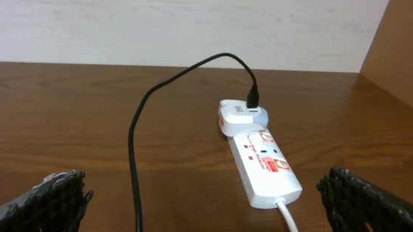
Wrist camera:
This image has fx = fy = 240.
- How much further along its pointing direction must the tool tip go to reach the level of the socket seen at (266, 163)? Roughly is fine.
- 17 centimeters.
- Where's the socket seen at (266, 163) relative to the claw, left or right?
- Right.
